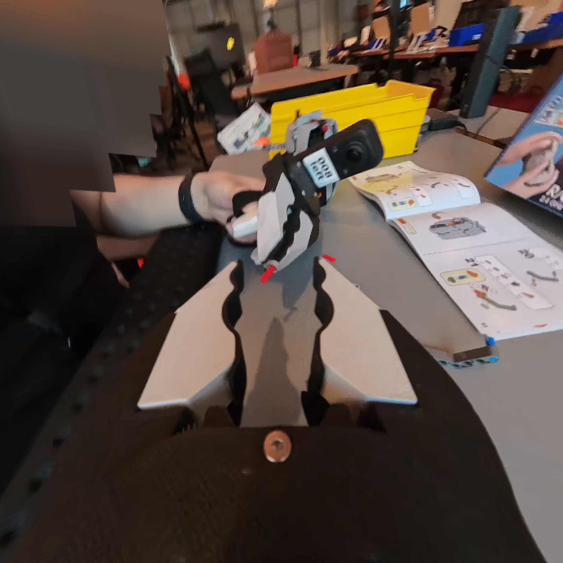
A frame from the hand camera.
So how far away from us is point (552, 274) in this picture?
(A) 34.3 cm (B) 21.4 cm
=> B
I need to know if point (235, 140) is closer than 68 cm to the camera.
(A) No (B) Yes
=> A
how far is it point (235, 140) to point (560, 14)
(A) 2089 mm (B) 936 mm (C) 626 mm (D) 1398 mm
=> A
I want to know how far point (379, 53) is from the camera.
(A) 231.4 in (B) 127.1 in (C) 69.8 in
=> B
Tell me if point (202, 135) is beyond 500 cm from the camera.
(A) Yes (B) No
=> B
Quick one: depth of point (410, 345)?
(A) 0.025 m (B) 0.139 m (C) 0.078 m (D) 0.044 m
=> C
